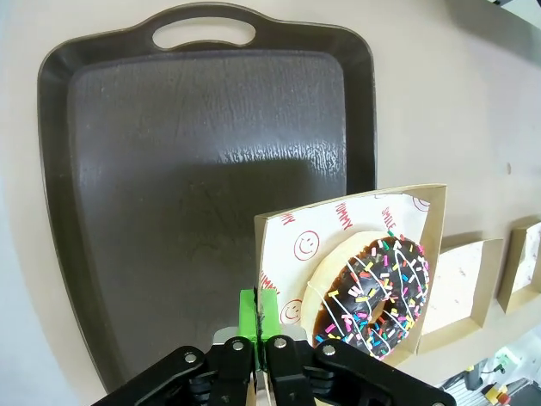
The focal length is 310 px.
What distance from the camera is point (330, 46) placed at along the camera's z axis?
25.8cm

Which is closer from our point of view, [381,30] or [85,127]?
[85,127]

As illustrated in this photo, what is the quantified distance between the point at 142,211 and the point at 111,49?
146mm

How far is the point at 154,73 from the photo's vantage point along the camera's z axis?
0.24 metres

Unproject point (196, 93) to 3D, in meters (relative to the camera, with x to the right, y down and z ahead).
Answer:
(-0.063, -0.094, 0.251)

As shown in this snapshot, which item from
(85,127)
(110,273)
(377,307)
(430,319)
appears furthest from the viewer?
(430,319)

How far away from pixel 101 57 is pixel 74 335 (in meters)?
0.28

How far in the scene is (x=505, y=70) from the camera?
1.070ft

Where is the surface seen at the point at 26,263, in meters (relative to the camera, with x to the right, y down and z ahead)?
(-0.247, 0.060, 0.243)

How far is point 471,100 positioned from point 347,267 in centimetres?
31.2

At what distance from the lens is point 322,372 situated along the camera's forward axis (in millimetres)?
89

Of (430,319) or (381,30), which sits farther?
(430,319)

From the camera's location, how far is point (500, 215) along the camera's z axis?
368 millimetres

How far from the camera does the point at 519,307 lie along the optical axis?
0.40m

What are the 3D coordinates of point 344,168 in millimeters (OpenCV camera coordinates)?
(70, -33, 290)

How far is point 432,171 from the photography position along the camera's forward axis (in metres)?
0.32

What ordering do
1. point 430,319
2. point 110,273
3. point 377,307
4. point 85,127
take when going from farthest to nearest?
1. point 430,319
2. point 110,273
3. point 85,127
4. point 377,307

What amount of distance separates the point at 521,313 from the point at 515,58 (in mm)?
473

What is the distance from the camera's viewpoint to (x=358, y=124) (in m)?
0.27

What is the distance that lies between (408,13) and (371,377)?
0.35 metres

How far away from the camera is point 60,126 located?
224mm

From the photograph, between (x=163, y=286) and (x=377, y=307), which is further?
(x=163, y=286)

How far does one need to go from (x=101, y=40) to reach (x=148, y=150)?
10.5cm
